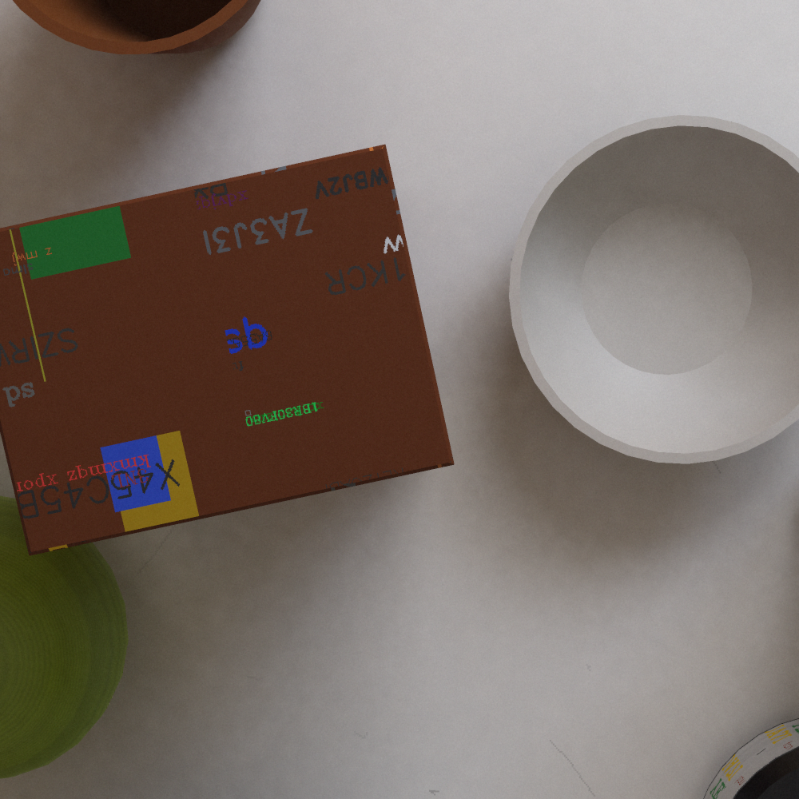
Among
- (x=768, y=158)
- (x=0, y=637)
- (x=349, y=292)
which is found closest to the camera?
(x=349, y=292)

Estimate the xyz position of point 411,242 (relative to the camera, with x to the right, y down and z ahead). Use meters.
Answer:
(0.004, -0.048, 0.541)

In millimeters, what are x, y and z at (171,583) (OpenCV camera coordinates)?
(-70, 57, 549)

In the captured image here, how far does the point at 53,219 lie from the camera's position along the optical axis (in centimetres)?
36.9

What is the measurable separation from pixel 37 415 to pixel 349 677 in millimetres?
206

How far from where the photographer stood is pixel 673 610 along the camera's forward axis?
549 mm

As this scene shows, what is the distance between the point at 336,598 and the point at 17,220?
151mm

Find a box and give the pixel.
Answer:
(213, 351)

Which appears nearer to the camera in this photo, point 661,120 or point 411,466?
point 411,466

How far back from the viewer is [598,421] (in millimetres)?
517

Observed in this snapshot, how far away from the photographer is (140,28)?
533 millimetres

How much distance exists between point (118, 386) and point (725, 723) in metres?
0.26

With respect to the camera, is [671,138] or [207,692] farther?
[207,692]

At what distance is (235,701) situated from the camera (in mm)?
552

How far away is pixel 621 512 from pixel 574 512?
0.01m

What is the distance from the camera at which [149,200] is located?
36.9 centimetres

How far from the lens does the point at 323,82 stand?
538mm

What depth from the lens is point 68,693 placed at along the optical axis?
48.7 cm
